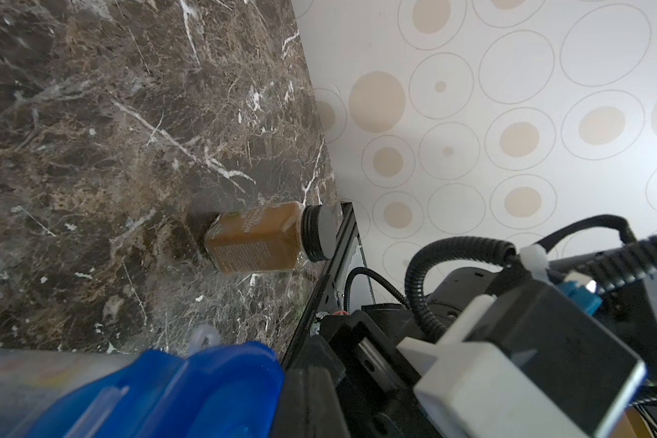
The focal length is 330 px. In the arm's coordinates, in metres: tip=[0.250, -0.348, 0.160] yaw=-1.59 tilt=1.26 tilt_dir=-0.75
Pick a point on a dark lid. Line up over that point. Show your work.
Dark lid: at (319, 231)
Spot straight below the gripper: (304, 385)
Gap right in the picture ≈ 0.132 m
Gap up in the picture ≈ 0.075 m
Picture right, in the arm's axes = (cos(yaw), sin(yaw)) = (cos(-1.59), sin(-1.59)) = (-0.019, -1.000)
Picture up, in the arm's axes = (-sin(yaw), cos(yaw)) = (1.000, -0.019)
Move = gap right × picture right + gap up × picture up = 0.132 × (-0.019, -1.000) + 0.075 × (1.000, -0.019) = (0.072, -0.133) m
New position = tip + move = (0.250, -0.348) + (0.072, -0.133) = (0.322, -0.481) m
Length of the move = √(0.072² + (-0.133)²) = 0.151 m
Already lined up (within 0.02 m)? 0.151 ≥ 0.02, so no
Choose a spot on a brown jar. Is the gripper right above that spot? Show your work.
Brown jar: at (276, 237)
Spot straight below the gripper: (304, 385)
Gap right in the picture ≈ 0.125 m (as if seen from straight overhead; perspective puts the point's pixel left of the landing spot)
Gap up in the picture ≈ 0.072 m
Picture right, in the arm's axes = (cos(yaw), sin(yaw)) = (cos(-1.59), sin(-1.59)) = (-0.019, -1.000)
Picture up, in the arm's axes = (-sin(yaw), cos(yaw)) = (1.000, -0.019)
Move = gap right × picture right + gap up × picture up = 0.125 × (-0.019, -1.000) + 0.072 × (1.000, -0.019) = (0.070, -0.126) m
New position = tip + move = (0.250, -0.348) + (0.070, -0.126) = (0.320, -0.474) m
Length of the move = √(0.070² + (-0.126)²) = 0.144 m
Lined up (within 0.02 m)? 0.144 ≥ 0.02, so no
